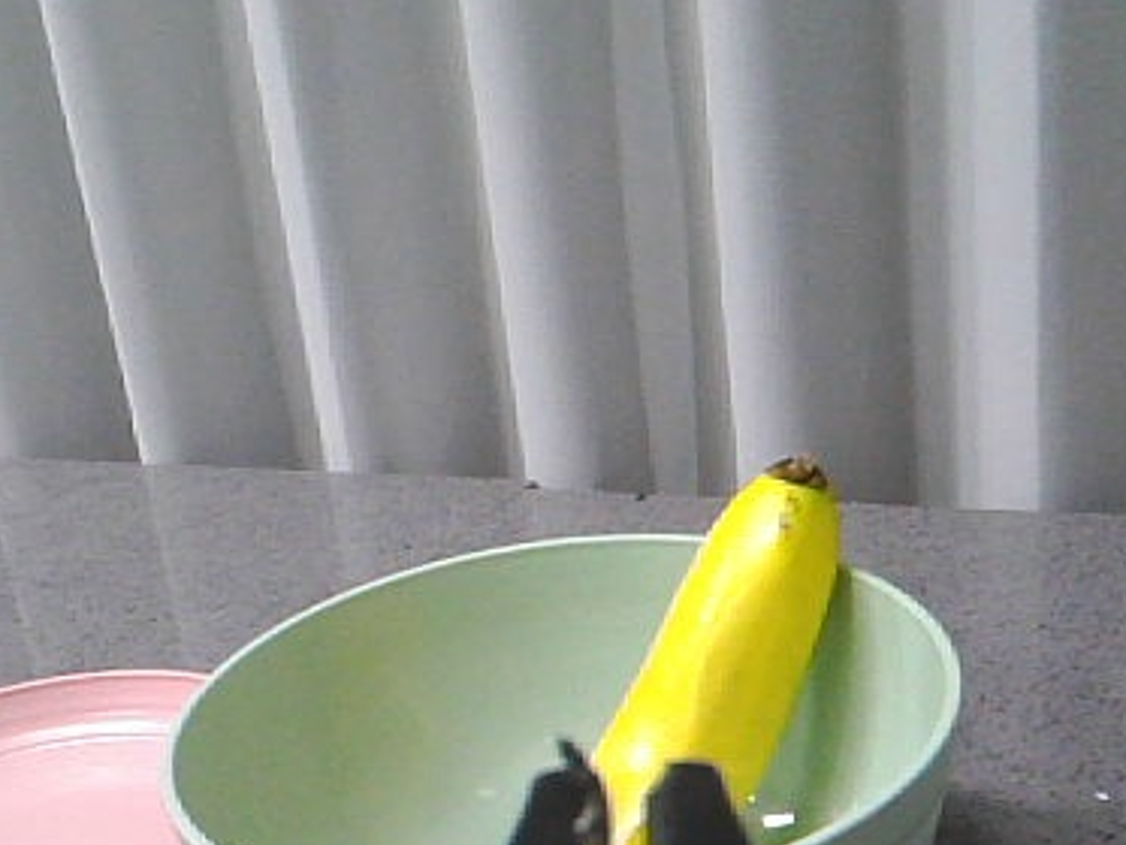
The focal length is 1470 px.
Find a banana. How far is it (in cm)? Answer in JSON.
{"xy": [707, 698], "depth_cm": 39.9}
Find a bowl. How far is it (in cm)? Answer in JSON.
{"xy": [360, 755], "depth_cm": 43.7}
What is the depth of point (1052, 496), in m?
0.716
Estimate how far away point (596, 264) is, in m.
0.781
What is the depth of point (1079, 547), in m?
0.662
